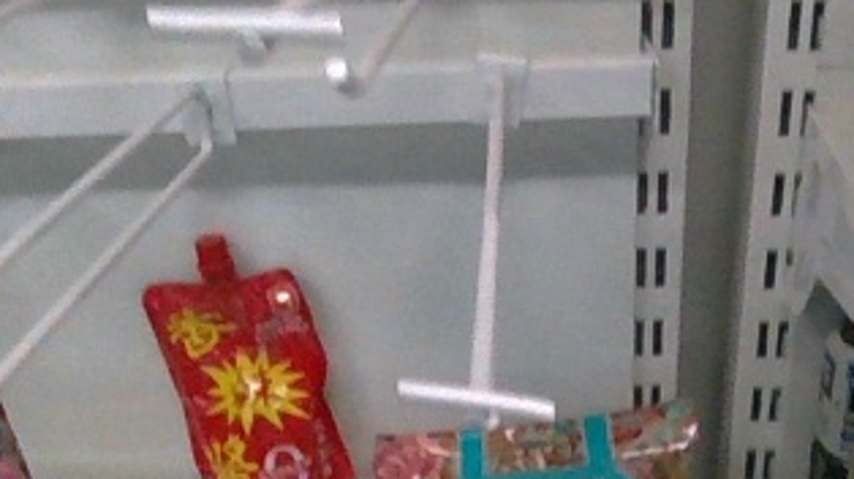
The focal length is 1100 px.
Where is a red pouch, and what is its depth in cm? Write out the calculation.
Location: (237, 336)
Endpoints: (180, 396), (322, 349)
Apparent span = √((322 − 180)² + (396 − 349)²) = 150 px
Real span ≈ 8.9 cm
Distance = focal length × real span ÷ apparent span = 1100 × 8.9 ÷ 150 = 65.3 cm
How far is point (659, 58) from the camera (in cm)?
59.3
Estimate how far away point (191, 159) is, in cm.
58.6
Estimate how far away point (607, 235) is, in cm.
63.9
